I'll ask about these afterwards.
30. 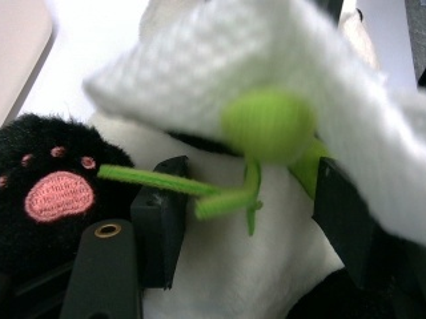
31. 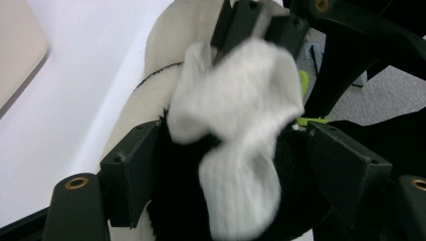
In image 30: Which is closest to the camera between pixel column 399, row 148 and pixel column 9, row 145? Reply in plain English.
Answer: It's pixel column 399, row 148.
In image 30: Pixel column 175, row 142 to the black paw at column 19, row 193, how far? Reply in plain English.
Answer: Roughly 2.2 in.
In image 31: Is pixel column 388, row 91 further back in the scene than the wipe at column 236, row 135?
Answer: yes
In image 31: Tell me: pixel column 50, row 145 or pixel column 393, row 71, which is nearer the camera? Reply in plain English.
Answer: Pixel column 50, row 145 is closest.
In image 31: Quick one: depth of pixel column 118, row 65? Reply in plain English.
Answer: The camera is 10.7 in from pixel column 118, row 65.
